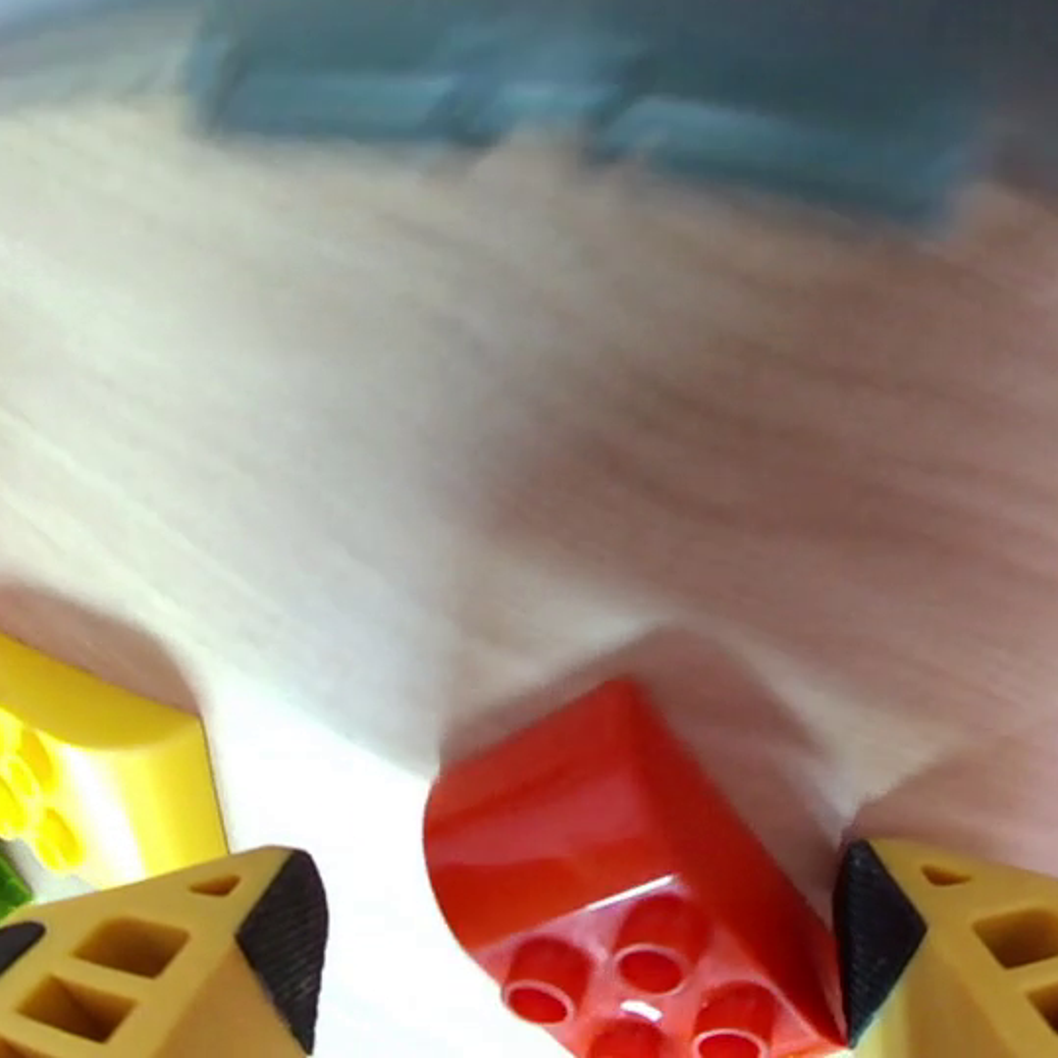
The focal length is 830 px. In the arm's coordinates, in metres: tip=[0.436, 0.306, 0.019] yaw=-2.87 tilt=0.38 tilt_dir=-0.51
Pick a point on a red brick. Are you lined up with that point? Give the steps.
Red brick: pixel (621, 896)
Where the gripper would land: (584, 893)
Gap right in the picture ~ 0.006 m
Gap up in the picture ~ 0.009 m
Picture right, in the arm's axes = (cos(yaw), sin(yaw)) = (cos(-2.87), sin(-2.87)) = (-0.963, -0.268)
Picture up, in the arm's axes = (-sin(yaw), cos(yaw)) = (0.268, -0.963)
Move = gap right * picture right + gap up * picture up = 0.006 * (-0.963, -0.268) + 0.009 * (0.268, -0.963) = (-0.003, -0.010) m
Target = tip + move = (0.436, 0.306) + (-0.003, -0.010) = (0.433, 0.296) m
Length of the move = sqrt((-0.003)**2 + (-0.010)**2) = 0.010 m
Lined up (within 0.02 m)? 0.010 < 0.02, so yes
